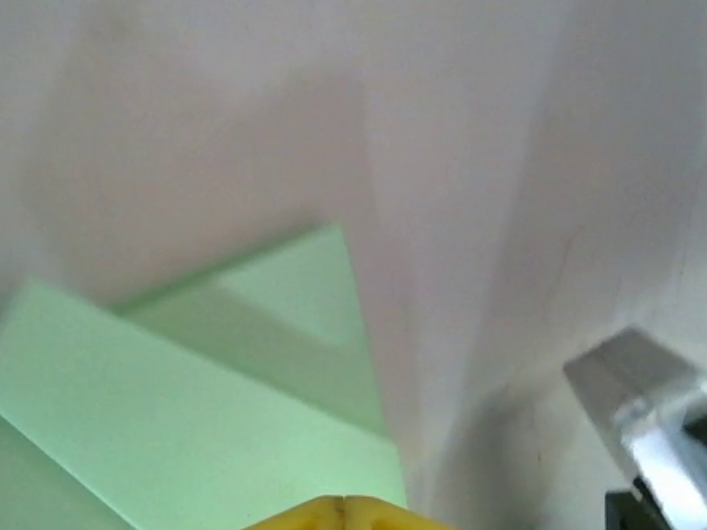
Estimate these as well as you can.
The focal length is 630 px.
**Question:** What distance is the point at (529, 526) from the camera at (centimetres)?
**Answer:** Looks like 21.6 cm.

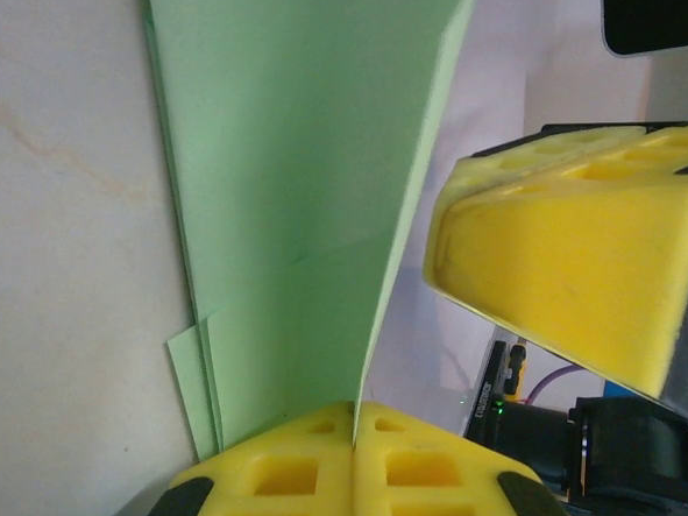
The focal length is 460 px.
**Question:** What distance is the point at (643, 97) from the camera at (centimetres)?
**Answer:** Looks like 50.1 cm.

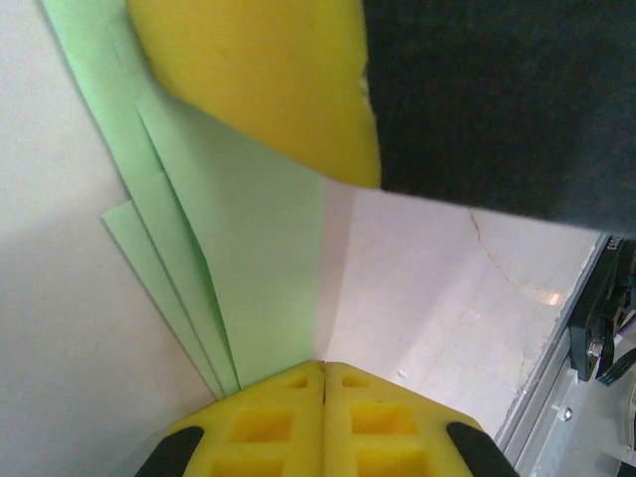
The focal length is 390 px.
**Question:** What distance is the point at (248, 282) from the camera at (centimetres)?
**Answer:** Looks like 7.7 cm.

